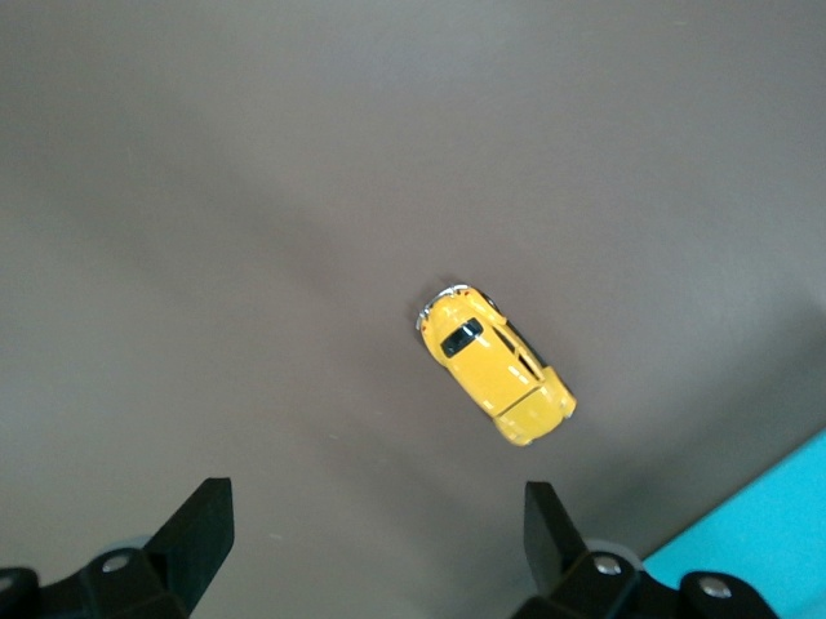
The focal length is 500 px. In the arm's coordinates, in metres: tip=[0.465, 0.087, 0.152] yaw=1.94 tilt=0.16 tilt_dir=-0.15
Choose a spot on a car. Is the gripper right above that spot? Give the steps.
Car: at (497, 366)
Going straight down, the gripper lands at: (416, 345)
Gap right in the picture ≈ 0.046 m
Gap up in the picture ≈ 0.003 m
Picture right, in the arm's axes = (cos(yaw), sin(yaw)) = (cos(1.94), sin(1.94)) = (-0.361, 0.933)
Picture up, in the arm's axes = (-sin(yaw), cos(yaw)) = (-0.933, -0.361)
Move = gap right × picture right + gap up × picture up = 0.046 × (-0.361, 0.933) + 0.003 × (-0.933, -0.361) = (-0.019, 0.042) m
Goal = tip + move = (0.465, 0.087) + (-0.019, 0.042) = (0.446, 0.129) m
Length of the move = √((-0.019)² + 0.042²) = 0.046 m
Lined up (within 0.02 m)? 0.046 ≥ 0.02, so no
